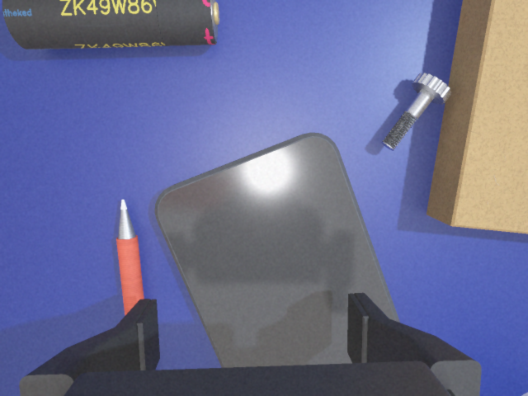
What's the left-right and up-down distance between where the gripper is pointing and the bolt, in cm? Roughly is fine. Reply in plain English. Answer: Move 7 centimetres to the right and 8 centimetres up to align with the bolt.
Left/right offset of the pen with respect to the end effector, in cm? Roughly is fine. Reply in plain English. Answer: About 5 centimetres to the left.
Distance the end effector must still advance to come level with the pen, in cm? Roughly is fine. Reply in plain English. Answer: That'd be 2 centimetres.
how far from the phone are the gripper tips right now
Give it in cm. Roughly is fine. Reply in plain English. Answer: The phone is 3 centimetres away.
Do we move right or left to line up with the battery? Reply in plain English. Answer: Left, as far as I can tell.
